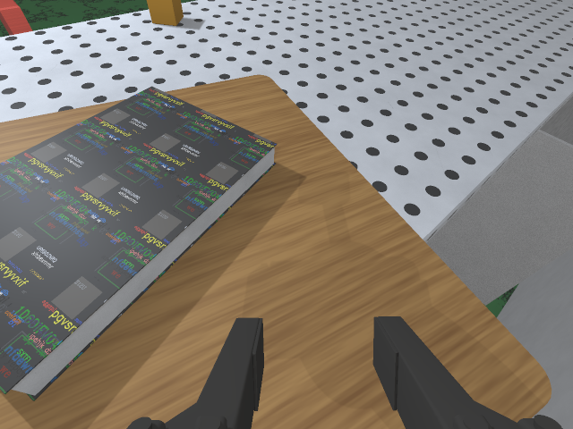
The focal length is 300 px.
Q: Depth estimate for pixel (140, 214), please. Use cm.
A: ~21.9cm
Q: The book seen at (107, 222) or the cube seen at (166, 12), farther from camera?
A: The cube
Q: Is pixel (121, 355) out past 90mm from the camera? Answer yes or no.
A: Yes
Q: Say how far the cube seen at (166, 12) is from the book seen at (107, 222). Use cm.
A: ~42.4cm
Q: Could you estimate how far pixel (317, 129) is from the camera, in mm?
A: ~340mm
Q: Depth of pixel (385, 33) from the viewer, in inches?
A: ~20.9in
